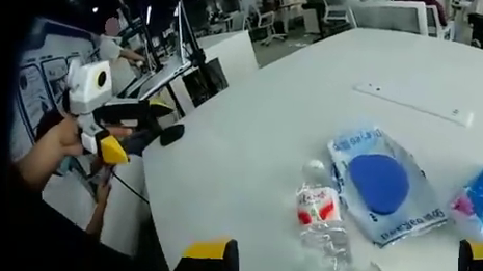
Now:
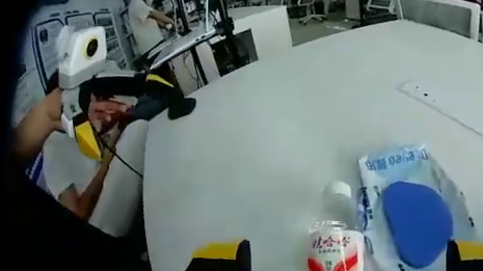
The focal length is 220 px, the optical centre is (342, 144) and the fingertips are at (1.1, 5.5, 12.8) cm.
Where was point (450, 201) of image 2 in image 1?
[403, 162]
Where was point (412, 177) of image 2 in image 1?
[371, 150]
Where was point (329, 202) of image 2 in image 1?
[307, 176]
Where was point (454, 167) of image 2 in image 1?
[405, 139]
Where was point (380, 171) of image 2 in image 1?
[345, 150]
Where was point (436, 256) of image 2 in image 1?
[398, 205]
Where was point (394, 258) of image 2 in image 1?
[365, 209]
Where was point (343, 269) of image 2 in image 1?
[324, 213]
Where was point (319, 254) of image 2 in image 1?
[305, 207]
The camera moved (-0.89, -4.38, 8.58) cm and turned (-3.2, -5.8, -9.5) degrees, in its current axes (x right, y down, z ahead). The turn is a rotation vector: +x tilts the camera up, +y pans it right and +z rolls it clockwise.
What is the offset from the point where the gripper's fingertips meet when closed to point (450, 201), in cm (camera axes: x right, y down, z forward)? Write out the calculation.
Match in image 1: (403, 162)
Lens distortion: too large to triangulate
Estimated depth ≈ 24.3 cm
Right of the camera ≈ 13.3 cm
Down from the camera ≈ 7.1 cm
Offset = (right, down, depth) − fingertips = (13.3, 7.1, 24.3) − (1.1, 5.5, 12.8) = (12.2, 1.6, 11.5) cm
Between the fingers? no
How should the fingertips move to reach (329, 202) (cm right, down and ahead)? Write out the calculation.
Match in image 1: (307, 176)
Lens distortion: small
Without the rotation = (307, 176) rotated by (3.2, 5.8, 9.5) degrees = (326, 159)
Parallax in y = 159 − 202 = -43 px
Pixels from centre = 159 − 144 = 15 px
Depth = (focal length × move down − pixels from centre × move ahead) / parallax = (220 × (-4.38) − 15 × 8.58) / (-43) = (-963.6 − 128.7) / (-43) = -1092.3 / (-43) = 25.4 cm
Right of the camera = (x − centre x) × depth / focal length = (329 − 342) × 25.4 / 220 = -1.5 cm
Down from the camera = (y − centre y) × depth / focal length = (202 − 144) × 25.4 / 220 = 6.7 cm
Offset = (right, down, depth) − fingertips = (-1.5, 6.7, 25.4) − (1.1, 5.5, 12.8) = (-2.6, 1.2, 12.6) cm
Between the fingers? no
